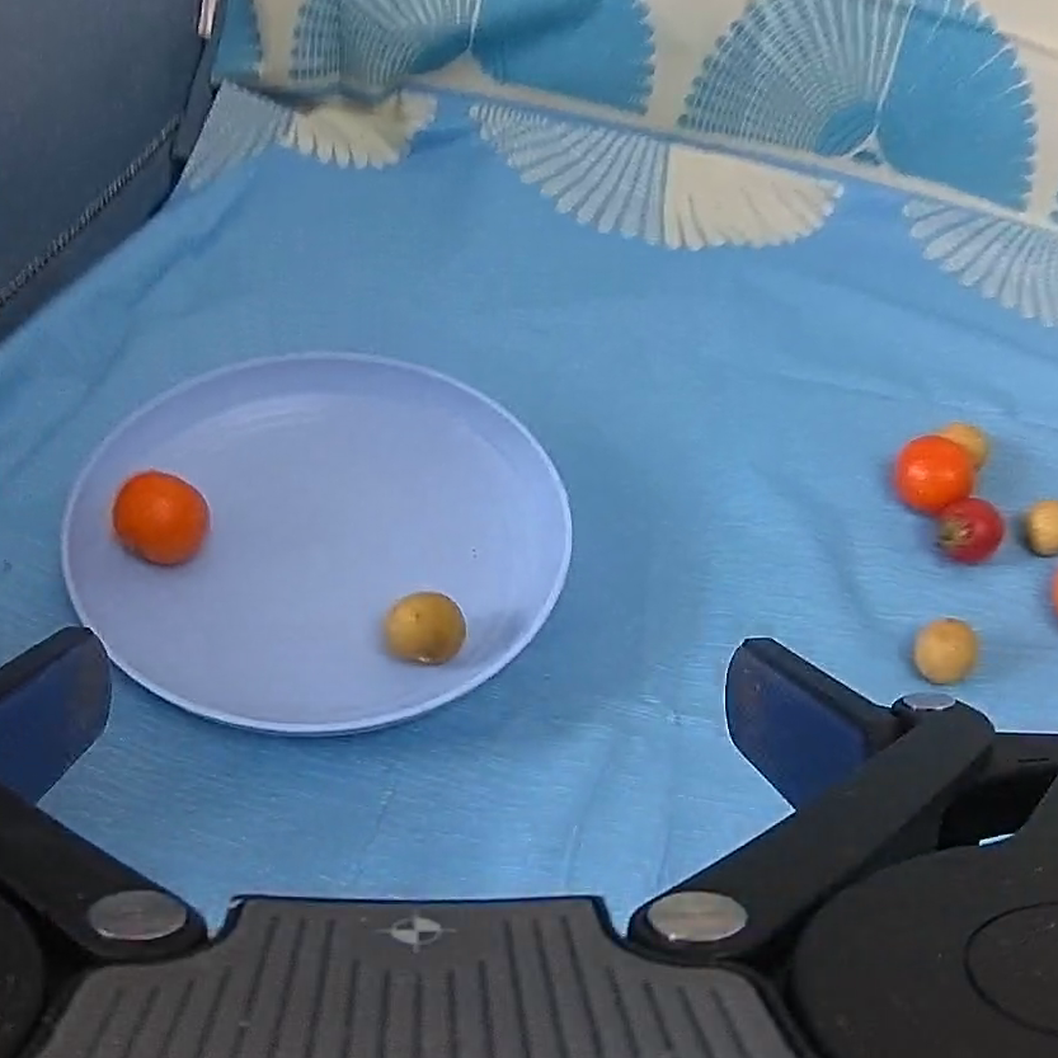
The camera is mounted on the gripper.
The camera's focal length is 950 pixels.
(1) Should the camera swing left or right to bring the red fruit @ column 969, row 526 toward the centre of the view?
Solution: right
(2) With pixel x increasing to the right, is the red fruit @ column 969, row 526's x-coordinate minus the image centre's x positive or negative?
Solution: positive
